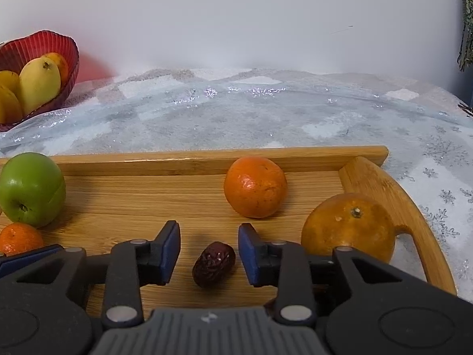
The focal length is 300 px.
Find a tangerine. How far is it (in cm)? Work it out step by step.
Pixel: (254, 187)
Edges: (225, 177), (285, 197)
Apparent size = √((285 - 225)² + (197 - 177)²) = 63 px
Physical size ≈ 4.1 cm
Distance = focal length · physical size / apparent size = 300 · 4.1 / 63 = 19.5 cm
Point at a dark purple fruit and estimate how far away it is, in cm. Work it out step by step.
Pixel: (217, 261)
Edges: (201, 253), (225, 276)
Apparent size = √((225 - 201)² + (276 - 253)²) = 33 px
Physical size ≈ 1.9 cm
Distance = focal length · physical size / apparent size = 300 · 1.9 / 33 = 17.3 cm
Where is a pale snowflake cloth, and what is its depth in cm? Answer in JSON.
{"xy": [461, 174], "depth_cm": 21.3}
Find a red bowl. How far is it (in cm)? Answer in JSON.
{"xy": [16, 53], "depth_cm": 46.8}
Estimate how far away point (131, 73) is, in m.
0.56
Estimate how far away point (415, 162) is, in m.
0.23
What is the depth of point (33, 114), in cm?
38.6
